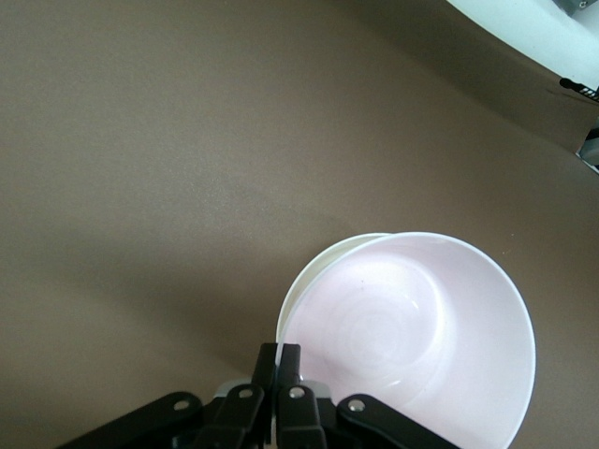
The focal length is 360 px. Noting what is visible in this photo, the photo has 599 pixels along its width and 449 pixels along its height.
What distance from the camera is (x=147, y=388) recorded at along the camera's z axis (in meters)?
0.228

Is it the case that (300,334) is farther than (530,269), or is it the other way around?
(530,269)

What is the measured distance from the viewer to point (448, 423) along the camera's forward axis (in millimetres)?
176

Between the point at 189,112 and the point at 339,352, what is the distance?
171 mm

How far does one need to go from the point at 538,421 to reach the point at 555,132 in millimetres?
226

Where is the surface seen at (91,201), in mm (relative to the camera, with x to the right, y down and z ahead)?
(-129, -16, 220)

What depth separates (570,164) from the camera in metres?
0.282

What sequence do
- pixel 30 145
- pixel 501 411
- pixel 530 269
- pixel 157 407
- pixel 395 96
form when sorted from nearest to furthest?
pixel 157 407 → pixel 501 411 → pixel 30 145 → pixel 395 96 → pixel 530 269

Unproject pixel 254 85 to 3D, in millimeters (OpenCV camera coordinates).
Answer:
(-32, -94, 237)

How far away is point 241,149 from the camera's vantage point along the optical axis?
0.237 m

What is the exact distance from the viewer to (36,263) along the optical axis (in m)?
0.215

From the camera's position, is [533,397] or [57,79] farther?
[533,397]

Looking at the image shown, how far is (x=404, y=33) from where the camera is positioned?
256 mm

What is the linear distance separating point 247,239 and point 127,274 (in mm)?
77

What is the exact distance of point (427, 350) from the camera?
7.63 inches

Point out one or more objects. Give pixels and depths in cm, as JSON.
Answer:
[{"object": "white bowl", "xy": [323, 266], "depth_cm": 18.0}]

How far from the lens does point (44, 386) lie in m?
0.217
